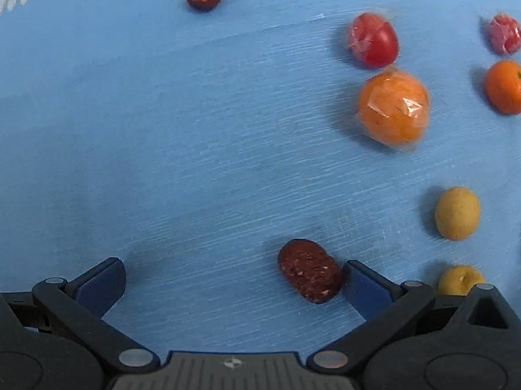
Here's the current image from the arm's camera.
In terms of distance to the camera, between the dark red date near column 310, row 270 and the blue cloth near column 111, row 151 the larger belongs to the blue cloth.
For the dark red date near column 310, row 270, the width is 0.8 inches.
